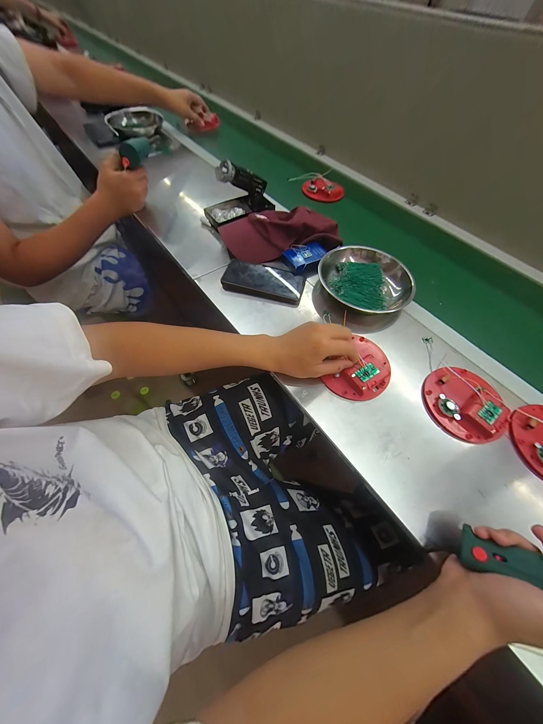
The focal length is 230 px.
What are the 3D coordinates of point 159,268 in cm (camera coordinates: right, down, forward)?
(-40.0, -33.5, 83.2)

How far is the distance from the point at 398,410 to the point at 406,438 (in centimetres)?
4.2

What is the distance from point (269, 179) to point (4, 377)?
47.42 inches

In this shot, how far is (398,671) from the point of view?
0.716ft

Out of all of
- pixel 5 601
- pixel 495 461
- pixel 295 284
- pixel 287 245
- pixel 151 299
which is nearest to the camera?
pixel 5 601

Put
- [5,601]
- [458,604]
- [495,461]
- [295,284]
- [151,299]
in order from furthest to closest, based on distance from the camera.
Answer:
[151,299], [295,284], [495,461], [458,604], [5,601]

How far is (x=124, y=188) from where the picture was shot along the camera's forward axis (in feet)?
1.825

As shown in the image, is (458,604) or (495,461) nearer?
(458,604)

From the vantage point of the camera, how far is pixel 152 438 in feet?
1.232

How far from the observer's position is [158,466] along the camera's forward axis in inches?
12.23

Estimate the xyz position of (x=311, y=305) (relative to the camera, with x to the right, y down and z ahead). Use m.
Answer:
(0.079, -0.113, 0.466)

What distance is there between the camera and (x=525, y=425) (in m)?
0.355

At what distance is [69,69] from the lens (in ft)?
2.319

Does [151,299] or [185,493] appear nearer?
[185,493]

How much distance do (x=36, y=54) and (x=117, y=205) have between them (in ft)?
1.990

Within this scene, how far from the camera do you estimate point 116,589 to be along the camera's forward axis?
214mm

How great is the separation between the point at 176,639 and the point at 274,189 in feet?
4.510

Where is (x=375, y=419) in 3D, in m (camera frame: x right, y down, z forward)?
(0.160, 0.088, 0.356)

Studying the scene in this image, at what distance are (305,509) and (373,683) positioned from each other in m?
0.215

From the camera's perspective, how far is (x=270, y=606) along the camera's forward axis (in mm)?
353

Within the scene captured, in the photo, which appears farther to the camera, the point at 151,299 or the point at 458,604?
the point at 151,299

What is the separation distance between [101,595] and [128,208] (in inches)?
29.19

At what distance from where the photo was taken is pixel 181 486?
34.1 centimetres
